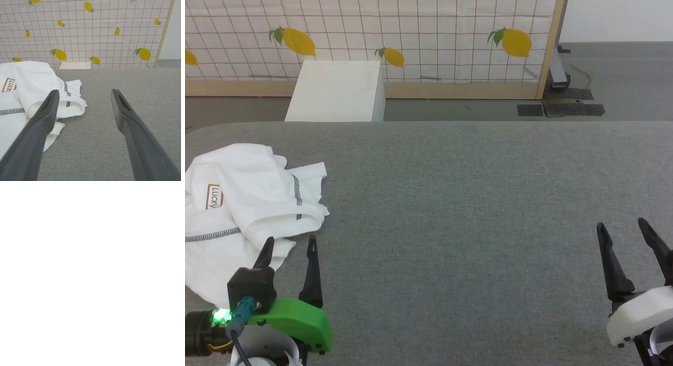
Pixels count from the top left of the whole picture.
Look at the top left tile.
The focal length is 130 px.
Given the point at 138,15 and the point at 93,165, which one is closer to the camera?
the point at 93,165

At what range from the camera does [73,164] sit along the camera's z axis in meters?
0.210

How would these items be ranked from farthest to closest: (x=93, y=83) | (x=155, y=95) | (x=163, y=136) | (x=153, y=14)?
(x=153, y=14) → (x=93, y=83) → (x=155, y=95) → (x=163, y=136)

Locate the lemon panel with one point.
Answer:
(96, 32)

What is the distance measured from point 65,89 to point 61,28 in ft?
2.182

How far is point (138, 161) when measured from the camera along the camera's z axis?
6.8 cm

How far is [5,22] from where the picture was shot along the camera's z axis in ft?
2.577

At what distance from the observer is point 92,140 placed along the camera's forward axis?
239mm

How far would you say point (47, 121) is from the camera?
8.3cm

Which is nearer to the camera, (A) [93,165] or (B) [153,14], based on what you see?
(A) [93,165]

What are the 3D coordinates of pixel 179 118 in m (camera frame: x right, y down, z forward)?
(0.174, 0.055, 0.272)

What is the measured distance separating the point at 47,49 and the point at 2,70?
71.7cm

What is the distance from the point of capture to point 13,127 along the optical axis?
0.205m

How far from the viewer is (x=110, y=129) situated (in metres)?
0.256

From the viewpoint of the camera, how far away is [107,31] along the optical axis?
0.828m

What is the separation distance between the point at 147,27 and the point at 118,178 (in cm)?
86.0

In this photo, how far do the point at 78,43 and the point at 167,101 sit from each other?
0.712 metres

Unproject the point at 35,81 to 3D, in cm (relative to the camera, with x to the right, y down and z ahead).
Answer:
(-11.1, -1.8, 25.5)
